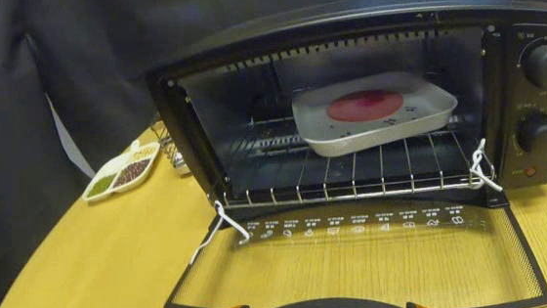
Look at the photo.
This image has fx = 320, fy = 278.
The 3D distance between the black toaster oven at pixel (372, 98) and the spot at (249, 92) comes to 15.2 cm.
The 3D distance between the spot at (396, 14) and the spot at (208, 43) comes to 14.5 cm.
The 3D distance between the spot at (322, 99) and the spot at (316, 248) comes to 18.6 cm.
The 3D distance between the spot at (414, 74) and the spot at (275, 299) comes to 30.1 cm.
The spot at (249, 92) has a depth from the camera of 38.8 cm.
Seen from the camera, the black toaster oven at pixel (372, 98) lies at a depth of 31.2 cm.
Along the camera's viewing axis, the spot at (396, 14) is 16.9 cm out.
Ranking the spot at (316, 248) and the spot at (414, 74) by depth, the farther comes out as the spot at (414, 74).
